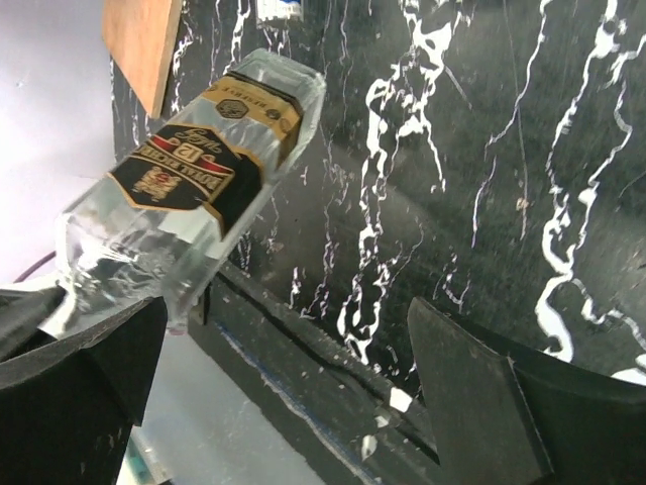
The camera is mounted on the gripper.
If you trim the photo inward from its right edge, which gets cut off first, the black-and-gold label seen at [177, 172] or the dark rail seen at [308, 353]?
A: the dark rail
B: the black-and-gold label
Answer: A
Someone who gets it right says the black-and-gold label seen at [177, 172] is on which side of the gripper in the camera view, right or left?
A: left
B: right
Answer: A
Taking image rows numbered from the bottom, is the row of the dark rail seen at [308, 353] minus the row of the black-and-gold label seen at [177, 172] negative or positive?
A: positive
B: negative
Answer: B
